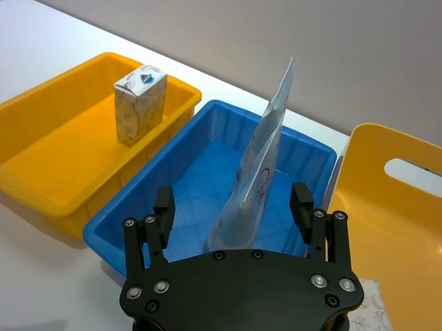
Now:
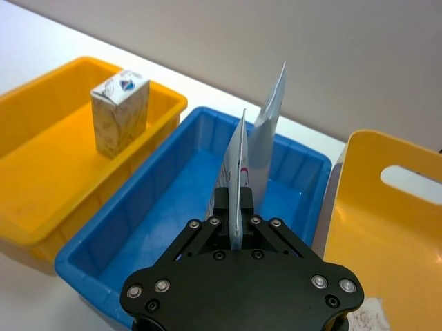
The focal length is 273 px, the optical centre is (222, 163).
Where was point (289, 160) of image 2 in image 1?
[296, 151]
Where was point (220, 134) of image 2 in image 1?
[232, 126]
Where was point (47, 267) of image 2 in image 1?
[73, 240]
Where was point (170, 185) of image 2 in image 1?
[184, 173]
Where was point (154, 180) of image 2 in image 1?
[169, 166]
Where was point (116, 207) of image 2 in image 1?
[135, 188]
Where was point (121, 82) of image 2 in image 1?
[142, 76]
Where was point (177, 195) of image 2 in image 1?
[190, 182]
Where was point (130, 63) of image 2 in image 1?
[149, 58]
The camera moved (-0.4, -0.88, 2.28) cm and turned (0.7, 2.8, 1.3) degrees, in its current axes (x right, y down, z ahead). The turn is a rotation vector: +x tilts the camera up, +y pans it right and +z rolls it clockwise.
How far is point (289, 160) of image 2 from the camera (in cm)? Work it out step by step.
Match in image 1: (296, 151)
Lens distortion: small
Without the rotation = (296, 151) rotated by (-0.7, -2.8, -1.3) degrees = (282, 153)
Shift in x = 282 - 289 = -7 px, too small to triangulate
Estimated depth ≈ 34.0 cm
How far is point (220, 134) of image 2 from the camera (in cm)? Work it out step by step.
Match in image 1: (232, 126)
Lens distortion: small
Without the rotation = (232, 126) rotated by (-0.7, -2.8, -1.3) degrees = (218, 129)
Shift in y = 129 - 134 = -5 px, too small to triangulate
Estimated depth ≈ 36.1 cm
